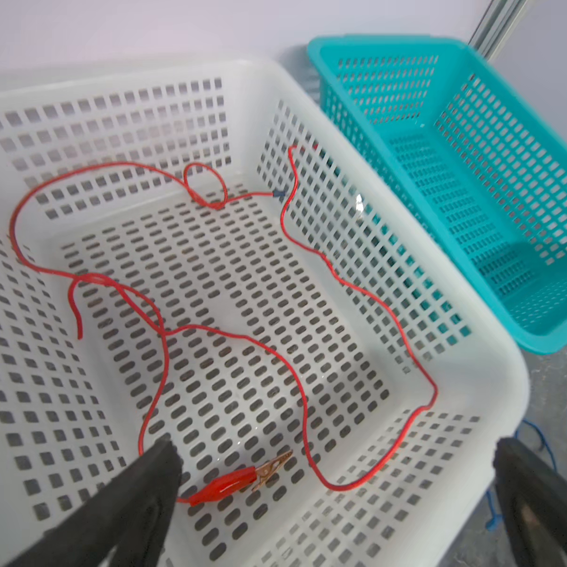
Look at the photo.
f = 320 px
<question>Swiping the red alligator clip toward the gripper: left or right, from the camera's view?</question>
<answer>Right.</answer>
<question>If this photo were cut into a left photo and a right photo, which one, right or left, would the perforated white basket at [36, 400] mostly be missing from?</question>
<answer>Right.</answer>
